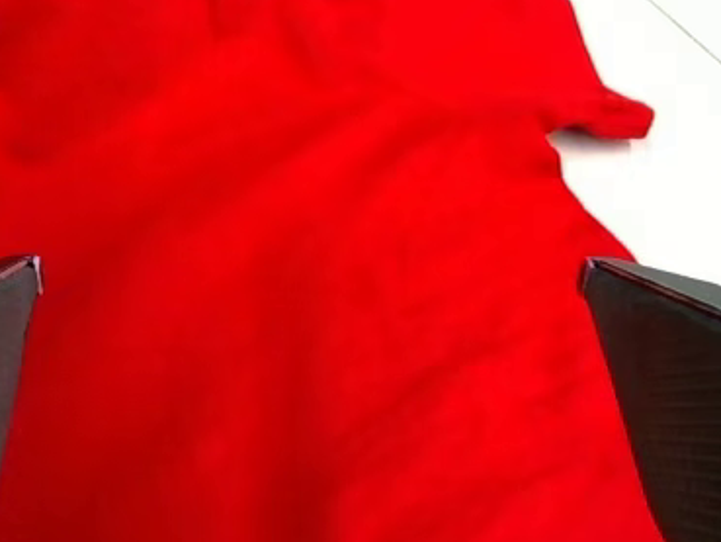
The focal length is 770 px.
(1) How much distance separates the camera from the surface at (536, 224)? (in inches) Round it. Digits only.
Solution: 9
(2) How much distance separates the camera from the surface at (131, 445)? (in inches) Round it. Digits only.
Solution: 7
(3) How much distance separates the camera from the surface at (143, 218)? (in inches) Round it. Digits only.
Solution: 8
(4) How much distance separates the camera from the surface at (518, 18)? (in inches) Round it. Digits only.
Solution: 12
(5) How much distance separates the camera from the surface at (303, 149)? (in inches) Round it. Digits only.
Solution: 9
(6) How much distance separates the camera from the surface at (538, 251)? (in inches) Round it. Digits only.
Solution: 9
